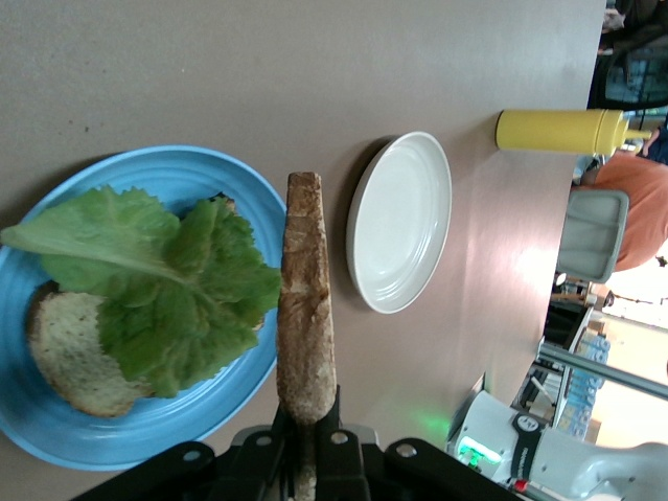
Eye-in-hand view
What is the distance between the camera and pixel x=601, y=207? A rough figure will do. 74 inches.
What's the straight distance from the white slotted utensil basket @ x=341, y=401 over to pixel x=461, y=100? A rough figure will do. No white slotted utensil basket in view.
